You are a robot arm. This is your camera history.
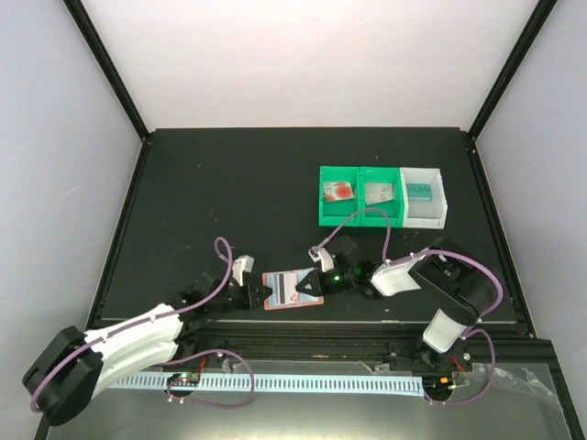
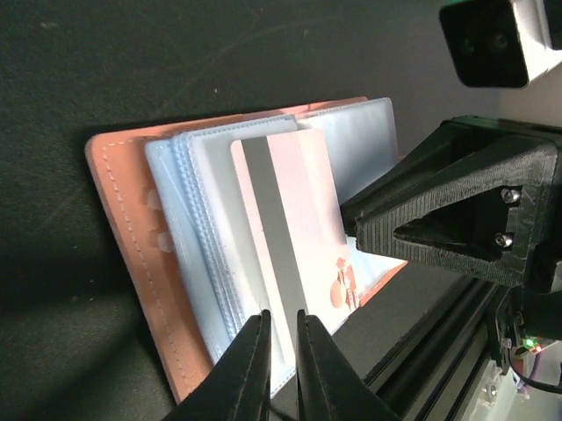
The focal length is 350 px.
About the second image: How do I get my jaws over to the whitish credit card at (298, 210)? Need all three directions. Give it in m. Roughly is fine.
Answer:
right 0.01 metres, then up 0.01 metres, then forward 0.05 metres
